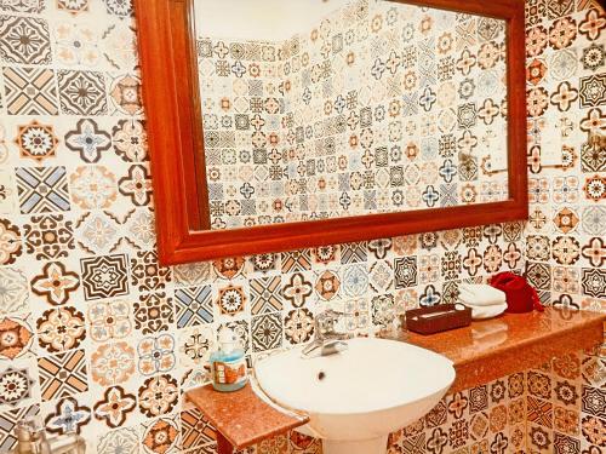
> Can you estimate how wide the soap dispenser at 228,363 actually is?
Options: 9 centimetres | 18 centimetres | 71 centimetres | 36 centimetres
9 centimetres
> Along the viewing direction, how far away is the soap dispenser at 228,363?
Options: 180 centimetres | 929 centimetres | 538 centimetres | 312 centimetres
180 centimetres
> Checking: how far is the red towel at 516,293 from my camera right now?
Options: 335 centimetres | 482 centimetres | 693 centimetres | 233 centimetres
233 centimetres
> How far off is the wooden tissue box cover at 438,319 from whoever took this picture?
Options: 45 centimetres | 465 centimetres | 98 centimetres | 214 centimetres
214 centimetres
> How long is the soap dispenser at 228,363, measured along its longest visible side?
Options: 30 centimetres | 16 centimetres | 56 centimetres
16 centimetres
